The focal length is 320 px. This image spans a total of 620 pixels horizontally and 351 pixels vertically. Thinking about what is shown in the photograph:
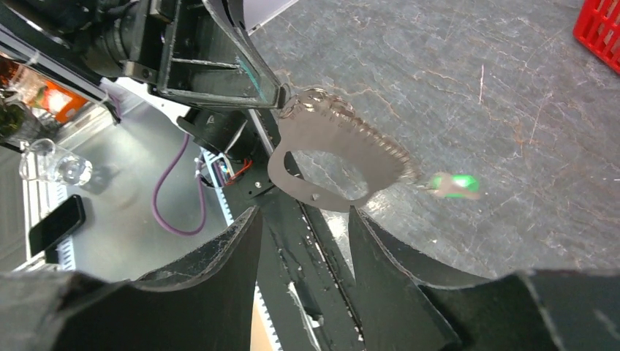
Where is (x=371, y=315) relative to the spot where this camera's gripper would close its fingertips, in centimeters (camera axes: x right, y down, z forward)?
(2.1, 2.6, -5.2)

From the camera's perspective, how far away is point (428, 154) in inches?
18.56

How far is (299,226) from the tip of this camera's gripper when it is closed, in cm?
35.7

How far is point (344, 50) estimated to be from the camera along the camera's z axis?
576mm

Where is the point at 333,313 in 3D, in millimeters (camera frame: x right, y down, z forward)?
(36, 195, 446)

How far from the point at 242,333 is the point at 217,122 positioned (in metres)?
0.38

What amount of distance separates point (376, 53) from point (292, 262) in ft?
1.26

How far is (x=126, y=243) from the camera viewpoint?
599mm

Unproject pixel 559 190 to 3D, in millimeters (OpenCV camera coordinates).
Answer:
(325, 19, 404)

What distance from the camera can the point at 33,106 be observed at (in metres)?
0.78

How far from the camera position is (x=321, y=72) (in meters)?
0.58

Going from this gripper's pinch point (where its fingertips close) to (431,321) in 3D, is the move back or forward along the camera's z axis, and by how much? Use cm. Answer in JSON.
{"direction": "back", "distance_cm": 9.6}

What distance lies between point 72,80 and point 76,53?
474 mm

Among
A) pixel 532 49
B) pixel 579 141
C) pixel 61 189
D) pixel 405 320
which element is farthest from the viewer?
pixel 61 189

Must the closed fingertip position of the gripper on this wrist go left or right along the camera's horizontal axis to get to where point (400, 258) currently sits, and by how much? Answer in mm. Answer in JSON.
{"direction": "right", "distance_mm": 27}

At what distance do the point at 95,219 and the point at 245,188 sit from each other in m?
0.35

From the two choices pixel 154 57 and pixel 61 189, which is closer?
pixel 154 57

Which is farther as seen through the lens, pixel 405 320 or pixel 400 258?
pixel 400 258

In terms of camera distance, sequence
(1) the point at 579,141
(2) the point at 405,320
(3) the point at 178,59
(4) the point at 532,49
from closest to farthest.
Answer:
1. (2) the point at 405,320
2. (3) the point at 178,59
3. (1) the point at 579,141
4. (4) the point at 532,49

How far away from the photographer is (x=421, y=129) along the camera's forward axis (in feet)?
1.60

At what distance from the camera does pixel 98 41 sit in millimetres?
250

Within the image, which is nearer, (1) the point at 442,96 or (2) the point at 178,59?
(2) the point at 178,59

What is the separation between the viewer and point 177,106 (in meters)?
0.45

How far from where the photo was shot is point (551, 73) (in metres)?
0.45

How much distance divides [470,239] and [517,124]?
179 mm

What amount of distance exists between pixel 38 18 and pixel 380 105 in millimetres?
430

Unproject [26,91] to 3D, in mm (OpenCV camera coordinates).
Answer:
(-718, -217, 794)
